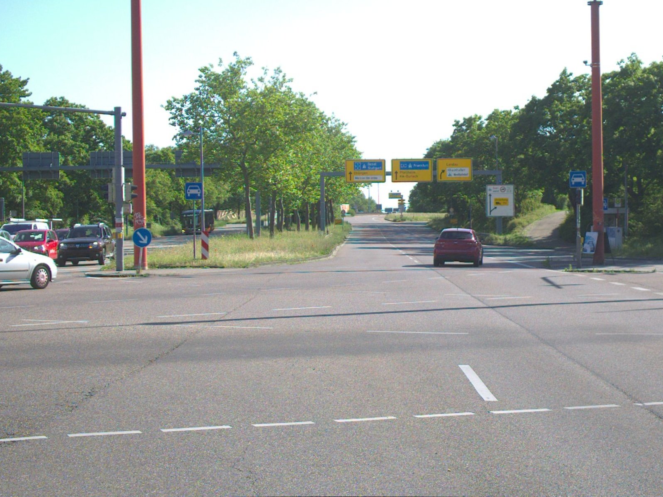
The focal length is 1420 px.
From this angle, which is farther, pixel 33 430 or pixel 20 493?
pixel 33 430

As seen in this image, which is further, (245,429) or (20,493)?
(245,429)

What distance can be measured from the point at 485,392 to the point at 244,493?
5130 millimetres

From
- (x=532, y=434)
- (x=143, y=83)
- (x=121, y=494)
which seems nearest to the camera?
(x=121, y=494)

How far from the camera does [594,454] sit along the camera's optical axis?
989 cm

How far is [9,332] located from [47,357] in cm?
361

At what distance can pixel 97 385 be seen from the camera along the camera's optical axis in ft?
45.0

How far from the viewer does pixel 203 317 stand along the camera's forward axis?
23.2m

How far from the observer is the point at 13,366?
15.6 metres

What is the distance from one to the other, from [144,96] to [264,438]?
38.4 meters

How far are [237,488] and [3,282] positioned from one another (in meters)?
25.4

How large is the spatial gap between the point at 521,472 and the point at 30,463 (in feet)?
10.6

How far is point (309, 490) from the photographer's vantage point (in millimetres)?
8467

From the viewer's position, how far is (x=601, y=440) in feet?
34.6

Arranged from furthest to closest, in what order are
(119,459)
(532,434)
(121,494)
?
(532,434)
(119,459)
(121,494)

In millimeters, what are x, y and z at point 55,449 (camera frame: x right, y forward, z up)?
(-1956, 10094, -1420)

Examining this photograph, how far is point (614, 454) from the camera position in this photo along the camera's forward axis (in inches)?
387

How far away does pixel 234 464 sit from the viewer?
956 cm

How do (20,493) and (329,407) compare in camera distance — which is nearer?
(20,493)

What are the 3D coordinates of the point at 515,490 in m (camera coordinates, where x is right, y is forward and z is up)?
(1.09, 8.40, -1.43)

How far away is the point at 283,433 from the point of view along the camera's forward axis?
423 inches

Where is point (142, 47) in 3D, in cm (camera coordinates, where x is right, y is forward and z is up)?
(-636, 4792, 674)

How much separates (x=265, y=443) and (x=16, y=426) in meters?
2.27
